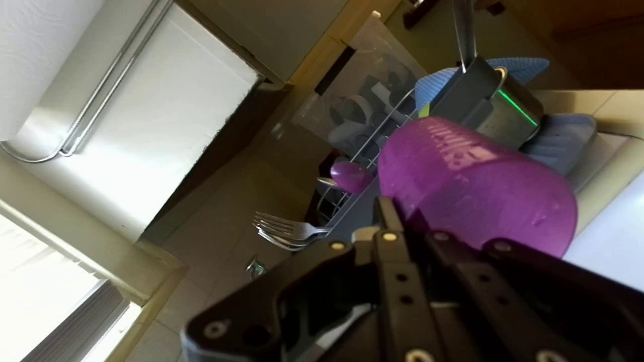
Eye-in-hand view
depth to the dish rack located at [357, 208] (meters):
0.416
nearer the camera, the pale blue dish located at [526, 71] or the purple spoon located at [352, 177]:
purple spoon
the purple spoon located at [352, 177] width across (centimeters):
4.4
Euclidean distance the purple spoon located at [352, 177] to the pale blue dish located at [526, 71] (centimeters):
33.2
